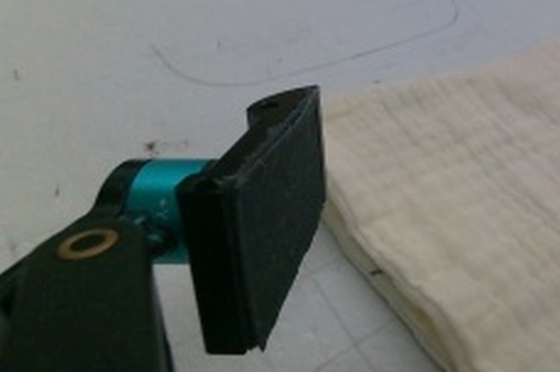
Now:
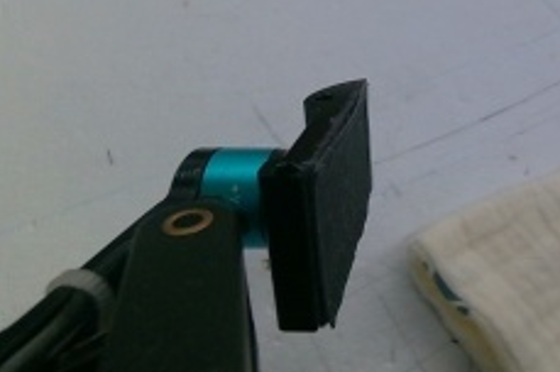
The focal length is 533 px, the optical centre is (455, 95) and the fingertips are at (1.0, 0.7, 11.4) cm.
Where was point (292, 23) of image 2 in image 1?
out of view
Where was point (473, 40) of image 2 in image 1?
[355, 2]
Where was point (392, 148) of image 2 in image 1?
[269, 74]
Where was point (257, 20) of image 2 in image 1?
out of view
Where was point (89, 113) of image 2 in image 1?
[1, 46]
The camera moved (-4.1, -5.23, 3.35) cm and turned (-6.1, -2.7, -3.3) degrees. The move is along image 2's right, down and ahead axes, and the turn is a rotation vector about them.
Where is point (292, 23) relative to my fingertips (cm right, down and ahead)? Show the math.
Same point in image 1: out of view, so can't triangulate
Estimated depth ≈ 20.5 cm
Right of the camera = (x - centre x) · depth / focal length = (292 - 455) · 20.5 / 533 = -6.3 cm
Down from the camera = (y - centre y) · depth / focal length = (23 - 95) · 20.5 / 533 = -2.8 cm
Offset = (right, down, depth) - fingertips = (-6.3, -2.8, 20.5) - (1.0, 0.7, 11.4) = (-7.3, -3.5, 9.1) cm
Would the fingertips close on that exact spot? no
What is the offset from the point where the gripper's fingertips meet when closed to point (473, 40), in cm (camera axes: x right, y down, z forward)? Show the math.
Same point in image 1: (355, 2)
Lens distortion: small
Without the rotation = (355, 2) rotated by (6.1, 2.7, 3.3) degrees = (386, -62)
Disparity in y = -62 - 40 = -102 px
Pixels from centre = -62 - 95 = -157 px
Depth = (focal length · move down - pixels from centre · move ahead) / disparity = (533 · (-5.23) - (-157) · 3.35) / (-102) = (-2787.59 - (-525.95)) / (-102) = -2261.64 / (-102) = 22.2 cm
Right of the camera = (x - centre x) · depth / focal length = (473 - 455) · 22.2 / 533 = 0.7 cm
Down from the camera = (y - centre y) · depth / focal length = (40 - 95) · 22.2 / 533 = -2.3 cm
Offset = (right, down, depth) - fingertips = (0.7, -2.3, 22.2) - (1.0, 0.7, 11.4) = (-0.3, -3.0, 10.8) cm
Would the fingertips close on that exact spot? no
